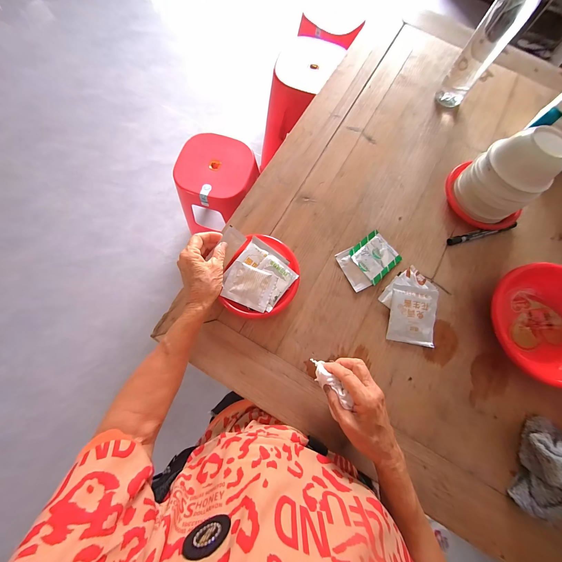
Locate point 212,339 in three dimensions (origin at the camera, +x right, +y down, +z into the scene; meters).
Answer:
(-0.116, 0.099, 0.410)

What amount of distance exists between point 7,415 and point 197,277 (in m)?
1.480

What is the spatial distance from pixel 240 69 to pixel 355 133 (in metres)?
1.644

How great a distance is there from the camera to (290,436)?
0.348 m

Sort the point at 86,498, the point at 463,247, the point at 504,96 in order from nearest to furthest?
the point at 86,498 → the point at 463,247 → the point at 504,96

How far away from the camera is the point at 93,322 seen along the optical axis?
118.6cm

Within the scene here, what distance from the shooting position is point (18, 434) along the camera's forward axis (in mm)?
1101

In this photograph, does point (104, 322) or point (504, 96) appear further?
point (104, 322)

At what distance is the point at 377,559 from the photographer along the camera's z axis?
0.207 meters

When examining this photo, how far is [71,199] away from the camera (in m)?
1.397

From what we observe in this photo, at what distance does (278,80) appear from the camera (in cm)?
88.9

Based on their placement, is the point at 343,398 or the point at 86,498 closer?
the point at 86,498

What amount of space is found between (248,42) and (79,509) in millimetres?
2399

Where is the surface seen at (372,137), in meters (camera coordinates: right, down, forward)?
(0.192, -0.301, 0.510)

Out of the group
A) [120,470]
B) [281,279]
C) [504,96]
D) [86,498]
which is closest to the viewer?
[86,498]

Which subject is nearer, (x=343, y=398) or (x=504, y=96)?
(x=343, y=398)

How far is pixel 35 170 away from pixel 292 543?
2004 millimetres

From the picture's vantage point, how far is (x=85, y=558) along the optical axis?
0.538 ft

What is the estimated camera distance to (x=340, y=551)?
19.6 centimetres

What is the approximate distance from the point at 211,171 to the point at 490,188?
835mm

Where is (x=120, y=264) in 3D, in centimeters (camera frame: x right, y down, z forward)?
(-74.4, -7.6, 112.4)

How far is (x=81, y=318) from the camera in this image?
3.971 ft

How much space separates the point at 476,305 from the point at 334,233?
0.910 feet
